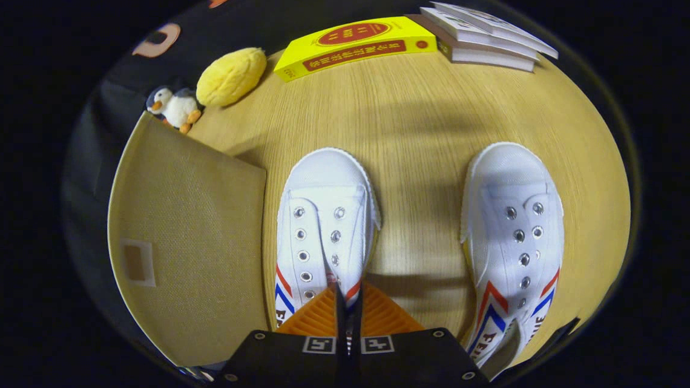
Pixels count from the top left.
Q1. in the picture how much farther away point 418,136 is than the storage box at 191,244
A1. 2.3 in.

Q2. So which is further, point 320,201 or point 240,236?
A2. Point 240,236.

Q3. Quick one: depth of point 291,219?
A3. 5.9 in.

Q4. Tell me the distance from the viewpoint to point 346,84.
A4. 9.6 in.

